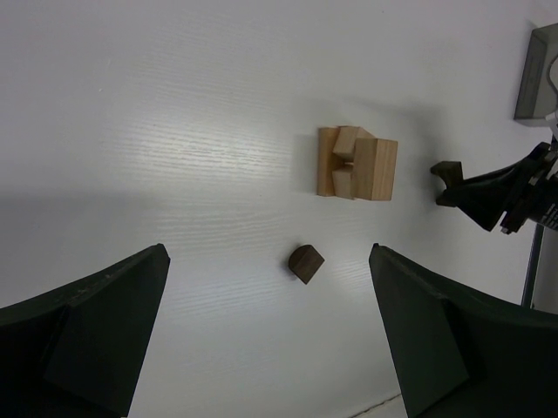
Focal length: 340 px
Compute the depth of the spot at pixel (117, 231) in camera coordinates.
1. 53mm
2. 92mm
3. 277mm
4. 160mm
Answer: 3.
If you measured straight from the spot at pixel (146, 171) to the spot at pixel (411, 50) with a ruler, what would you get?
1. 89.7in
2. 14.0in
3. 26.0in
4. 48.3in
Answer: 2.
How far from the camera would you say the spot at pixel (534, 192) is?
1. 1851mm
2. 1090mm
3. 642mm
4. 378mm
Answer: 4.
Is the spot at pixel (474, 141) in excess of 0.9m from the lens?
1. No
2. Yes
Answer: 1.
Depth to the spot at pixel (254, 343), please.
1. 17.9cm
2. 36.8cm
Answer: 2.
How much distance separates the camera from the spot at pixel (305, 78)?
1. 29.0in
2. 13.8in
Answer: 2.
